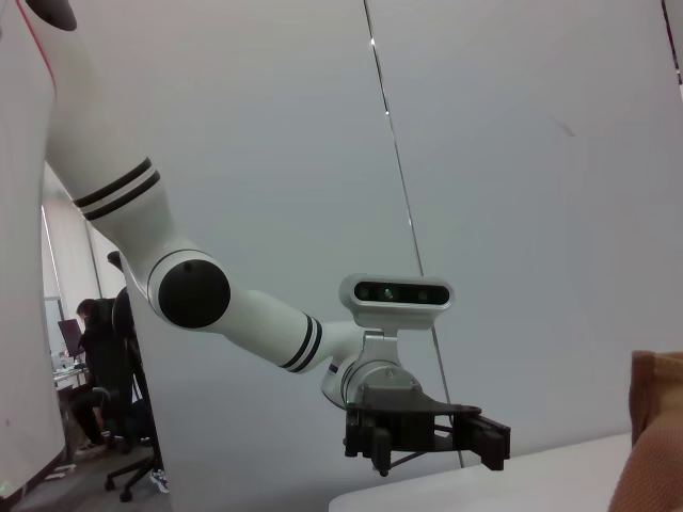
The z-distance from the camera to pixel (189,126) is 88cm.
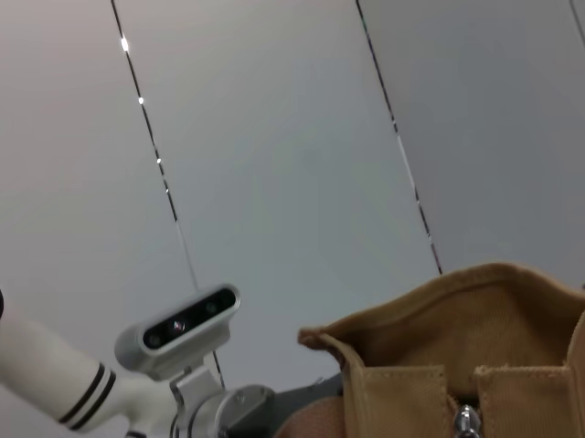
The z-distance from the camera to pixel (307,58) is 94cm.
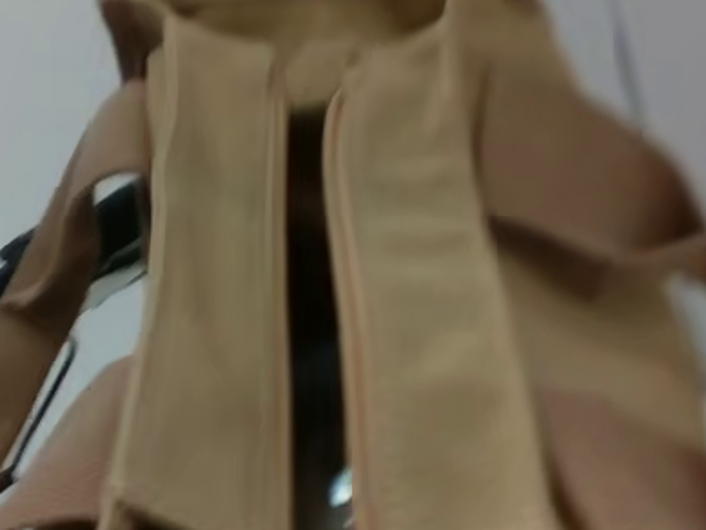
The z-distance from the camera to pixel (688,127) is 68cm.
